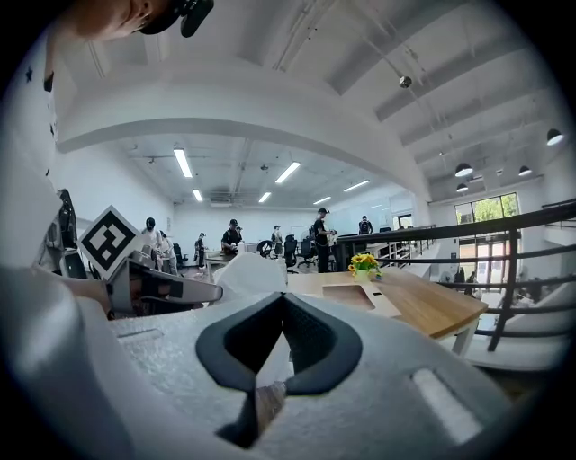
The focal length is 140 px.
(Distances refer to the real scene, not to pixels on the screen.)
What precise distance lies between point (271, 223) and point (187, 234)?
370.4 cm

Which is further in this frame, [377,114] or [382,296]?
[377,114]

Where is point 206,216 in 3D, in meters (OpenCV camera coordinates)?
(-3.484, -0.492, 5.423)

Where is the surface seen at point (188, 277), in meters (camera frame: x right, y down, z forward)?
(-3.381, 1.686, 3.962)

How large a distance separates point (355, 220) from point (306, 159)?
3.168m

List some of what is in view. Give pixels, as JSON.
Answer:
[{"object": "sheet", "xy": [252, 269]}]

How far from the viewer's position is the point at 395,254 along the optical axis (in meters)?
2.475

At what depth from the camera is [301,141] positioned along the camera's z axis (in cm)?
142.1

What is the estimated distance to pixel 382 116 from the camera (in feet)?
7.396

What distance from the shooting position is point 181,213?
5.100 meters

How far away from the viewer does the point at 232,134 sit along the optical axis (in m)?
1.185

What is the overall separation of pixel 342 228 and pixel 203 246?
5999 millimetres

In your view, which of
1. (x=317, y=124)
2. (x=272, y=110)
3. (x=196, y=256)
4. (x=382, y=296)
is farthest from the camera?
(x=196, y=256)

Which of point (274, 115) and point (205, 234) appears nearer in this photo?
point (274, 115)

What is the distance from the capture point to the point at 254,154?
3.492m

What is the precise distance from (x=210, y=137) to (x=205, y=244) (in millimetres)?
4332

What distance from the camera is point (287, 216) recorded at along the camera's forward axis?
6026mm

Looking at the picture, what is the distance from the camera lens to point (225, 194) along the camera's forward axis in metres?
5.497
